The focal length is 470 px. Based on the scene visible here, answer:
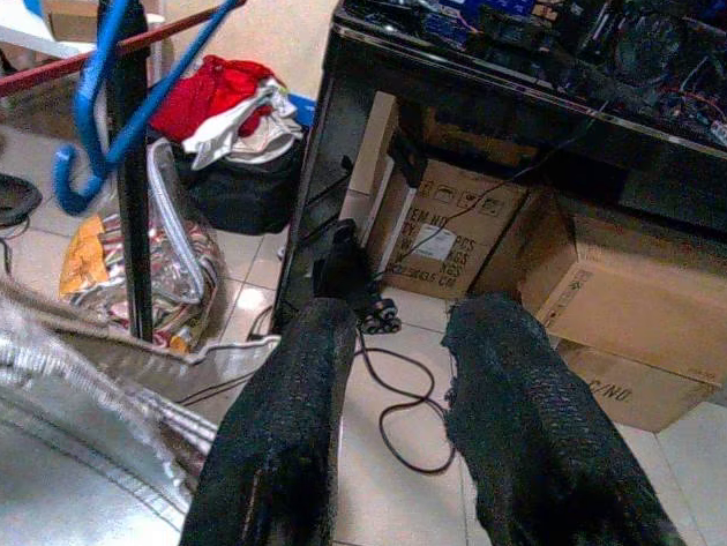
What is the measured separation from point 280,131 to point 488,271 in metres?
0.69

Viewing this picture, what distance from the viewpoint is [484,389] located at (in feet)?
0.24

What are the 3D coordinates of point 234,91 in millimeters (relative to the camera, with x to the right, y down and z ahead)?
(-342, -480, 1220)

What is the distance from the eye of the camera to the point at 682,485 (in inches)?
40.76

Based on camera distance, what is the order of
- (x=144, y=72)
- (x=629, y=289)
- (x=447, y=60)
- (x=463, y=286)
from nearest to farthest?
(x=144, y=72) → (x=447, y=60) → (x=629, y=289) → (x=463, y=286)

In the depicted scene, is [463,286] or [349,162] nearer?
[349,162]

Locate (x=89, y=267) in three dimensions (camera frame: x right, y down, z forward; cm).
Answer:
(-56.8, -1.2, 95.8)

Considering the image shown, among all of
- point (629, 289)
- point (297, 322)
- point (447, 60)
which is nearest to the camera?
point (297, 322)

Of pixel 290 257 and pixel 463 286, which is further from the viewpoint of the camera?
pixel 463 286

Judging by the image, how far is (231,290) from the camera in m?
1.15

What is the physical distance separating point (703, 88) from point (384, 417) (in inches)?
32.99

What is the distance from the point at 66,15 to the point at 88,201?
1095 mm

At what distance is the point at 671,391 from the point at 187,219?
112.7 cm

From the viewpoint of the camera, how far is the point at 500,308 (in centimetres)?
8.5

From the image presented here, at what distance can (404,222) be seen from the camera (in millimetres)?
1078

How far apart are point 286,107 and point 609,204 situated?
2.984 ft

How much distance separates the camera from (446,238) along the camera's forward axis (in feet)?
3.91

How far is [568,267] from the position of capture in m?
0.91

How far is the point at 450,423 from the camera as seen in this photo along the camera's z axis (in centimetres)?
7.4

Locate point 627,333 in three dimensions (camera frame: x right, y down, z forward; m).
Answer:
(0.542, 0.124, 0.953)

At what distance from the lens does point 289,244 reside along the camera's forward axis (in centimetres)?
88.3

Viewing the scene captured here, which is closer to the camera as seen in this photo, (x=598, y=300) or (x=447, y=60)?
(x=447, y=60)

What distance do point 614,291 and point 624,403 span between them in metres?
0.33
